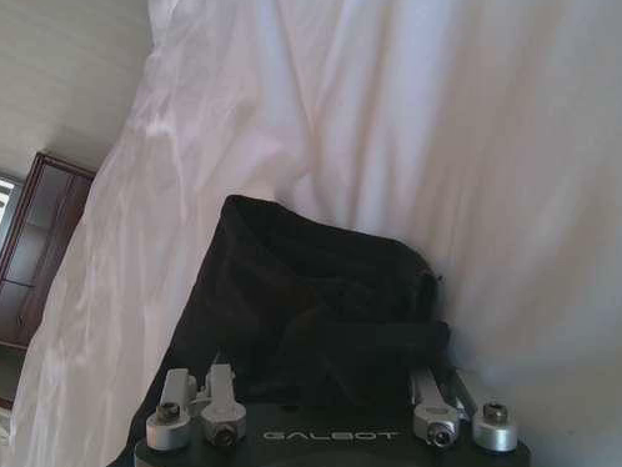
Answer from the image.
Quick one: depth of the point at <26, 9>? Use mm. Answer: 2924 mm
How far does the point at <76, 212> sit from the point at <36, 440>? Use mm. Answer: 2382 mm
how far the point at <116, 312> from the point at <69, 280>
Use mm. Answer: 591 mm
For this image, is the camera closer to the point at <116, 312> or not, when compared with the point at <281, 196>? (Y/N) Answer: N
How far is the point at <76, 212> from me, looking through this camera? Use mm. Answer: 2793 mm
